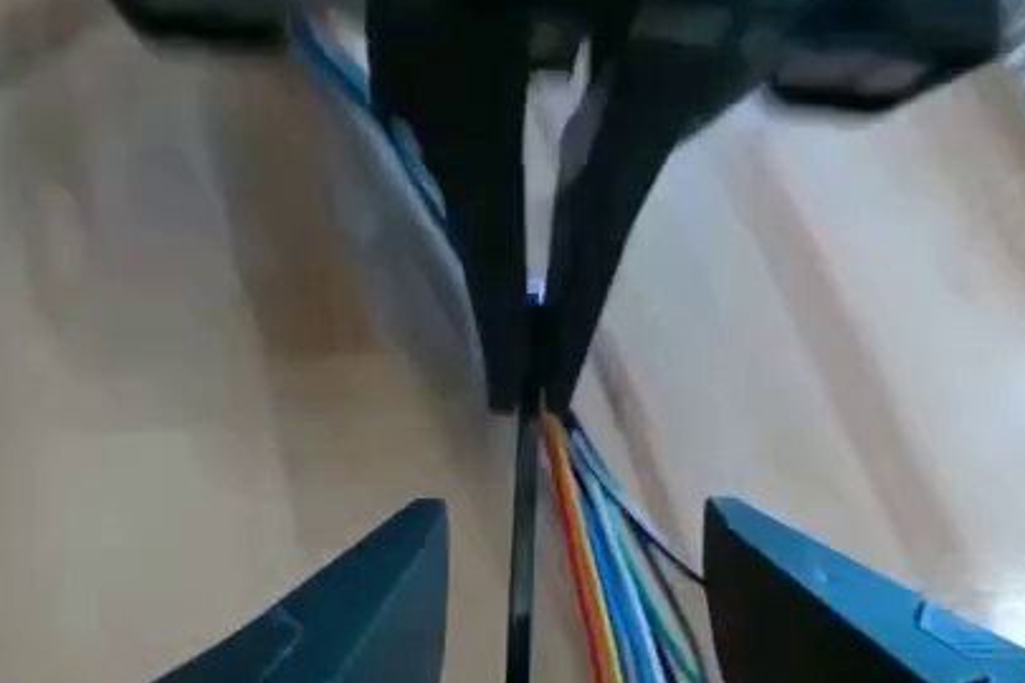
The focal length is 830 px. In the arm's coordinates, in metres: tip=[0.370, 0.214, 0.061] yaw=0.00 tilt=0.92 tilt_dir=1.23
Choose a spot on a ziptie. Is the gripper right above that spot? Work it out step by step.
Ziptie: at (520, 664)
Where the gripper would land: (413, 646)
Gap right in the picture ≈ 0.024 m
Gap up in the picture ≈ -0.002 m
Picture right, in the arm's axes = (cos(yaw), sin(yaw)) = (cos(0.00), sin(0.00)) = (1.000, 0.000)
Picture up, in the arm's axes = (-sin(yaw), cos(yaw)) = (0.000, 1.000)
Move = gap right × picture right + gap up × picture up = 0.024 × (1.000, 0.000) + (-0.002) × (0.000, 1.000) = (0.024, -0.002) m
Goal = tip + move = (0.370, 0.214) + (0.024, -0.002) = (0.394, 0.212) m
Distance to move = √(0.024² + (-0.002)²) = 0.024 m
Lined up (within 0.02 m)? 0.024 ≥ 0.02, so no
